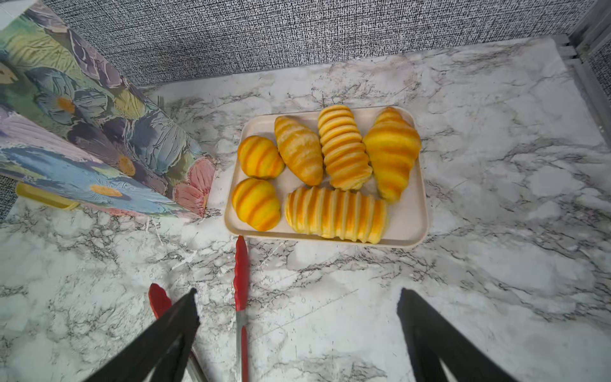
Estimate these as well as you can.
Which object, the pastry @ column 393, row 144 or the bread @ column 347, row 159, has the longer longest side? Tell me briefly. The bread, in real size.
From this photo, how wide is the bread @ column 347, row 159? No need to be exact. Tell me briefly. Maybe 6 cm.
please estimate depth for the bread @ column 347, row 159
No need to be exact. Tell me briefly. Its depth is about 31 cm.
